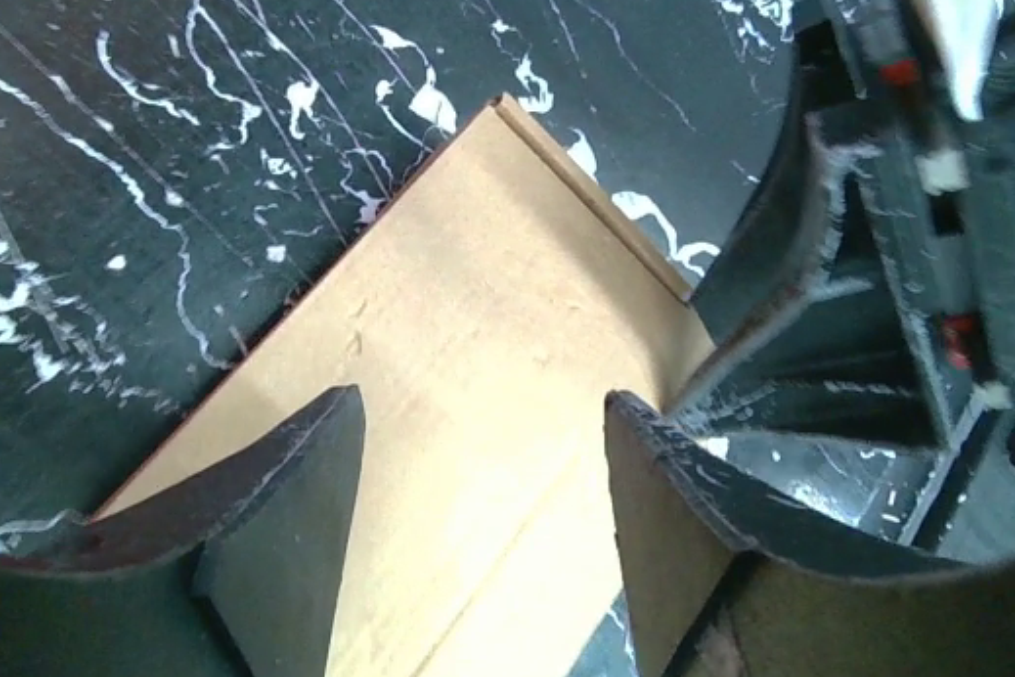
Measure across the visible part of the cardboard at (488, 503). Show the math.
Actual size ≈ 12.7 cm
Endpoints: (290, 316), (602, 611)
Apparent size = √((602 − 290)² + (611 − 316)²) = 429 px
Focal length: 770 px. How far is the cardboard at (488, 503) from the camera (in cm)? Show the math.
Depth = focal length × actual size ÷ apparent size = 770 × 12.7 ÷ 429 = 22.8 cm
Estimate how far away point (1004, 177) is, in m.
0.15
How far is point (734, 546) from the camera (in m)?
0.07
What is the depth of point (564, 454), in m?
0.23
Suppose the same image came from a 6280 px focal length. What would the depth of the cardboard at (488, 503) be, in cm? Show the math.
Depth = focal length × actual size ÷ apparent size = 6280 × 12.7 ÷ 429 = 185.9 cm
